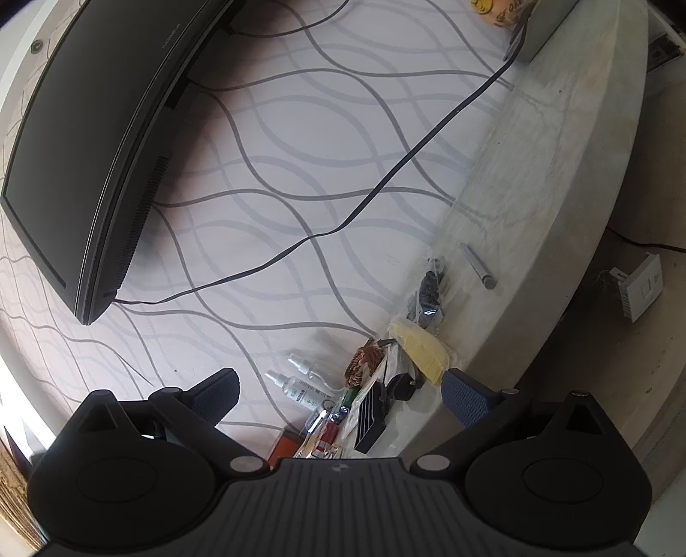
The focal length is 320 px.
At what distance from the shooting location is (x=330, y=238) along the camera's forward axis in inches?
20.26

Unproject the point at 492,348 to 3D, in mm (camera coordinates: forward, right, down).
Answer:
(149, 77, 26)

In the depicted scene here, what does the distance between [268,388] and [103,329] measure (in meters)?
0.484

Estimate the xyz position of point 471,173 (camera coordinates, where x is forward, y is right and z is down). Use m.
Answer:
(0.452, 0.205, -0.196)

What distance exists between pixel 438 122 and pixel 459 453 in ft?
1.700

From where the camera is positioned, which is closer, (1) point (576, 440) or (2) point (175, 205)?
(1) point (576, 440)

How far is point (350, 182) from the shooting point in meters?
0.491

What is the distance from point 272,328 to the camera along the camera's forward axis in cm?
56.7

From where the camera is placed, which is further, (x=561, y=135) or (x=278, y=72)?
(x=278, y=72)

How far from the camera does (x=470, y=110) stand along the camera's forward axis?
43.3 cm

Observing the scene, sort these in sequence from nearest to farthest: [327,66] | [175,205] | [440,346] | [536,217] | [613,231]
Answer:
[536,217], [440,346], [613,231], [327,66], [175,205]

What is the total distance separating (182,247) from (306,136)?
0.317 m

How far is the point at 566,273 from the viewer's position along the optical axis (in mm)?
136

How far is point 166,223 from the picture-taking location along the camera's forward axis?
22.32 inches

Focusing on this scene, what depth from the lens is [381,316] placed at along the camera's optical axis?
20.68 inches

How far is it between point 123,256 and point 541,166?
651 millimetres

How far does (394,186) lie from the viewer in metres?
0.478
